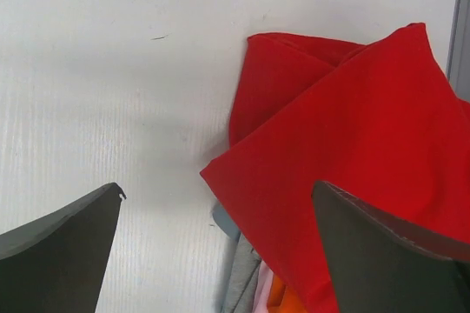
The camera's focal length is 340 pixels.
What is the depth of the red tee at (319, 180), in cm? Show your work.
Physical span ≈ 17.1 cm
Opposite edges: (245, 235), (450, 86)
Apparent span = √((450 − 245)² + (235 − 86)²) = 253 px
Distance = focal length × physical span / apparent span = 340 × 17.1 / 253 = 23.0 cm
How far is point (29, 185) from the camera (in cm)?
28.8
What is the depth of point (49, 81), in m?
0.284
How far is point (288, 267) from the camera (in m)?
0.238
